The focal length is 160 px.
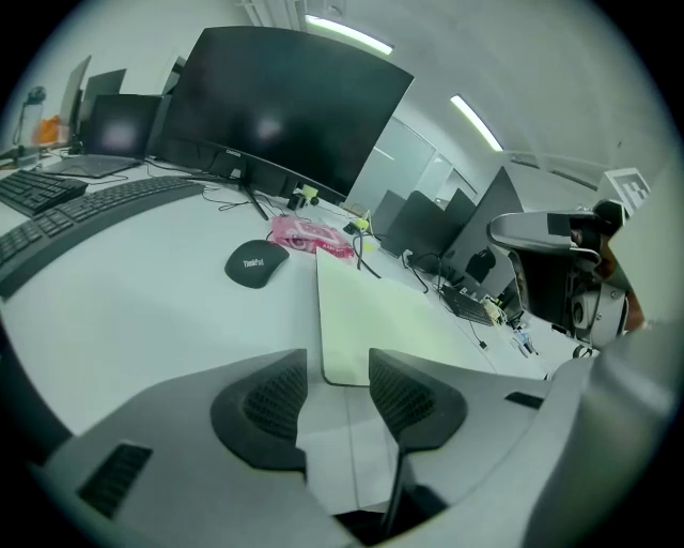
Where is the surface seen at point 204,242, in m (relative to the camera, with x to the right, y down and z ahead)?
(-0.193, -0.039, 0.190)

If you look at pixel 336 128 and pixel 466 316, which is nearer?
pixel 336 128

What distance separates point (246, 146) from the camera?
0.310 meters

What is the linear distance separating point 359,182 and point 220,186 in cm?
286.0

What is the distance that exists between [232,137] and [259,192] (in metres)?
0.217

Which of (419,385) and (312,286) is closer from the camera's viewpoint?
(419,385)

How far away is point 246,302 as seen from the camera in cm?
15.2

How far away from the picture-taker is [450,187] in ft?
9.972

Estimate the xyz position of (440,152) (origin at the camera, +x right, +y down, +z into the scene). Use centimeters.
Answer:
(202.2, -237.6, 257.8)

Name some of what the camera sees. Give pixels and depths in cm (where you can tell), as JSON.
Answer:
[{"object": "monitor", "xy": [279, 108]}, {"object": "notebook", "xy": [374, 311]}, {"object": "mouse", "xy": [253, 263], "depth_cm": 16.7}]

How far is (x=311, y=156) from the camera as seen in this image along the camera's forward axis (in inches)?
13.18

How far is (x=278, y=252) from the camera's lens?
21.3 cm

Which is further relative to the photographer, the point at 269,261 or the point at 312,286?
the point at 312,286

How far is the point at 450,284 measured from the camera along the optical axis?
649mm

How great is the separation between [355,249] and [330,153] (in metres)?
0.246

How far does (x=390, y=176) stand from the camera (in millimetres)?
2794

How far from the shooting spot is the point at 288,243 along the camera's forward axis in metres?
0.287

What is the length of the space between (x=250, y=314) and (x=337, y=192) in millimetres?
344
